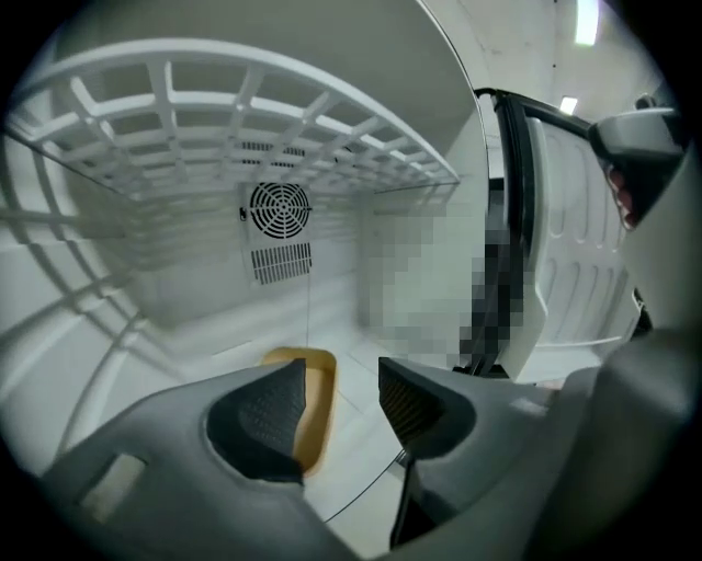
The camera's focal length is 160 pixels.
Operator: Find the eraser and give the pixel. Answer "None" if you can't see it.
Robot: None
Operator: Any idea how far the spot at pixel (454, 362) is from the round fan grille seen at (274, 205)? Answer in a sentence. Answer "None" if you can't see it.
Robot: A straight line from the spot at pixel (454, 362) to the round fan grille seen at (274, 205) would be 15.0 in long.
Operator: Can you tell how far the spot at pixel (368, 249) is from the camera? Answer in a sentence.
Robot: From where the picture was taken, the spot at pixel (368, 249) is about 13.0 in away.
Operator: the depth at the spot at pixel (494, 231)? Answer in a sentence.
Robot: The spot at pixel (494, 231) has a depth from the camera of 6.9 in.
